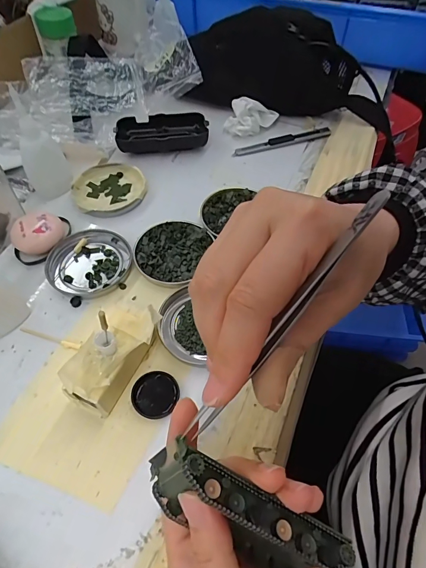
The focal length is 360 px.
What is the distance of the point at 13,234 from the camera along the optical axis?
0.351 metres

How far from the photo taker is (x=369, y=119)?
1.617 feet

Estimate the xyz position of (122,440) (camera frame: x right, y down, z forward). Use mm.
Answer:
(-67, 115, 258)

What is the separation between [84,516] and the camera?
23.1 centimetres

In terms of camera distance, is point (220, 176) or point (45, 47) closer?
point (220, 176)

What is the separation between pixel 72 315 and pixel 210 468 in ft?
0.691

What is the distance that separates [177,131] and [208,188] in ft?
0.320

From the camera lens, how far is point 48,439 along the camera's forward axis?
10.15 inches

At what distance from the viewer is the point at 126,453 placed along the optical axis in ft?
0.830

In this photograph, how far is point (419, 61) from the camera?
549 mm

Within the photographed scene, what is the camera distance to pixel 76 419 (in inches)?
10.47

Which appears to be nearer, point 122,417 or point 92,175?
point 122,417

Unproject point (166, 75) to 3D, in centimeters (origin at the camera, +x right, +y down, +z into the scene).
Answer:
(-6.3, -28.1, 50.0)

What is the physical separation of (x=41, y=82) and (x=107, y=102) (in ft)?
0.271

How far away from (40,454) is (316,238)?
243 millimetres

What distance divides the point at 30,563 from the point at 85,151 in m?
0.407

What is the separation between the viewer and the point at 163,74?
499 millimetres

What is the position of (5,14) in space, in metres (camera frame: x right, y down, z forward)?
(-0.284, -0.366, 0.509)

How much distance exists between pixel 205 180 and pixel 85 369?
0.910 feet

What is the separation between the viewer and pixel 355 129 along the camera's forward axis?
0.492 meters

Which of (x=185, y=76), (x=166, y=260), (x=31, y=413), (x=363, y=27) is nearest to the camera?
(x=31, y=413)

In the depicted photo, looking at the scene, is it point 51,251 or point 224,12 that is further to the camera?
point 224,12

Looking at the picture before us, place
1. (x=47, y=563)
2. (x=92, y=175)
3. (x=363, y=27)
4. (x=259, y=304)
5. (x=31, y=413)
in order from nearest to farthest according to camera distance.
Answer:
1. (x=259, y=304)
2. (x=47, y=563)
3. (x=31, y=413)
4. (x=92, y=175)
5. (x=363, y=27)
